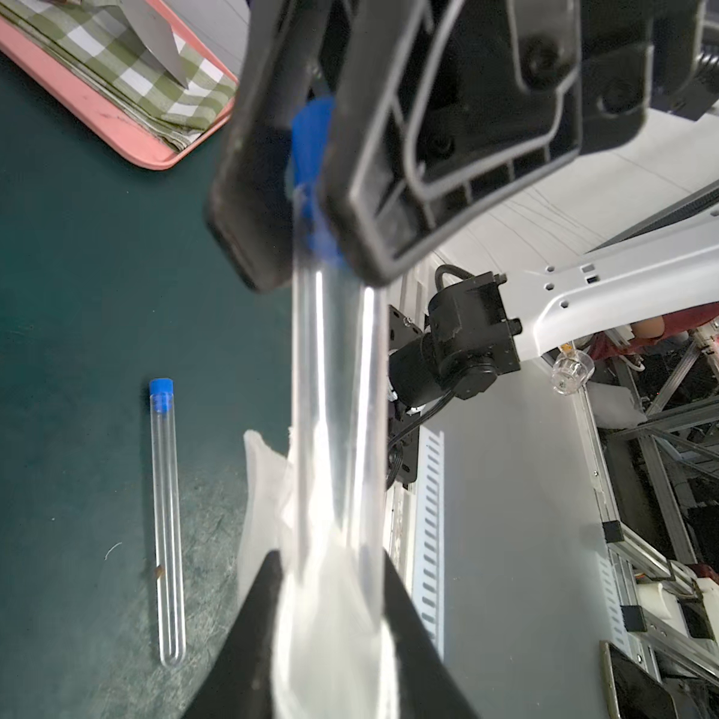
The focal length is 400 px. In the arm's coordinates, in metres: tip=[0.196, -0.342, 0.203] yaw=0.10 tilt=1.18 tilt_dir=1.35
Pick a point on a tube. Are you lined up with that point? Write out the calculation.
Tube: at (165, 473)
Going straight down, the gripper lands at: (112, 614)
Offset right in the picture ~ 0.012 m
Offset up in the picture ~ 0.076 m
Picture right, in the arm's axes = (cos(yaw), sin(yaw)) = (cos(0.10), sin(0.10)) = (0.995, 0.100)
Picture up, in the arm's axes = (-sin(yaw), cos(yaw)) = (-0.100, 0.995)
Move = offset right * picture right + offset up * picture up = 0.012 * (0.995, 0.100) + 0.076 * (-0.100, 0.995) = (0.004, 0.077) m
New position = tip + move = (0.196, -0.342) + (0.004, 0.077) = (0.200, -0.265) m
Length of the move = sqrt(0.004**2 + 0.077**2) = 0.077 m
Lined up (within 0.02 m)? 0.077 >= 0.02, so no
